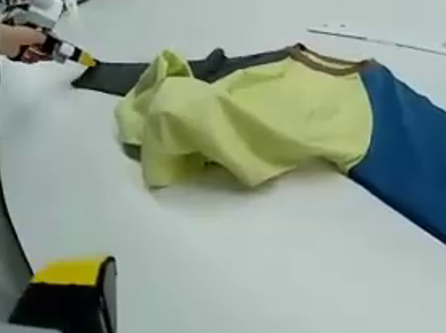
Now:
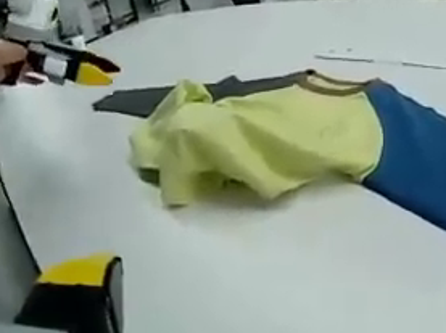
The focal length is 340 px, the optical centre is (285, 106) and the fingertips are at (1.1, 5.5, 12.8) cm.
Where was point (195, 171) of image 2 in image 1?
[177, 153]
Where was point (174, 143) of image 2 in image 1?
[157, 126]
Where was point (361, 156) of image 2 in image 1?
[349, 145]
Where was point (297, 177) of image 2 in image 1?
[281, 165]
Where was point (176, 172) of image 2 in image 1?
[157, 154]
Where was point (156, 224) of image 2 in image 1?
[139, 206]
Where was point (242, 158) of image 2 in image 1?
[226, 145]
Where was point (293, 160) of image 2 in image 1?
[278, 147]
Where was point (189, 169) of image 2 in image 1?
[171, 151]
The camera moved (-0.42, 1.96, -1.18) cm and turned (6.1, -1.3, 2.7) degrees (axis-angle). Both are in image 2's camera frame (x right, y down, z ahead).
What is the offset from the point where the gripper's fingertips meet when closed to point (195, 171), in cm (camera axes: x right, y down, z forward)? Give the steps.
In image 1: (177, 153)
Lens distortion: small
With the camera's turn undone = (177, 153) rotated by (-6.1, 1.3, -2.7) degrees = (186, 195)
Shift in y = 195 - 171 = 24 px
Pixels from centre = 195 - 106 = 89 px
Depth = (focal length · move down - pixels from centre · move ahead) / shift = (340 · 1.96 - 89 · (-1.18)) / 24 = (666.4 - (-105.02)) / 24 = 771.42 / 24 = 32.1 cm
Right of the camera ≈ -8.8 cm
Down from the camera ≈ 6.4 cm
From the fingertips = (right, down, depth) - fingertips = (-8.8, 6.4, 32.1) - (1.1, 5.5, 12.8) = (-9.9, 0.9, 19.3) cm
Between the fingers? no
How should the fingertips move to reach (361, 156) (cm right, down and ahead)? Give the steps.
In image 1: (349, 145)
Lens distortion: small
With the camera's turn undone = (349, 145) rotated by (-6.1, 1.3, -2.7) degrees = (361, 179)
Shift in y = 179 - 156 = 23 px
Pixels from centre = 179 - 106 = 73 px
Depth = (focal length · move down - pixels from centre · move ahead) / shift = (340 · 1.96 - 73 · (-1.18)) / 23 = (666.4 - (-86.14)) / 23 = 752.54 / 23 = 32.7 cm
Right of the camera ≈ 7.5 cm
Down from the camera ≈ 5.0 cm
From the fingertips = (right, down, depth) - fingertips = (7.5, 5.0, 32.7) - (1.1, 5.5, 12.8) = (6.4, -0.5, 19.9) cm
Between the fingers? no
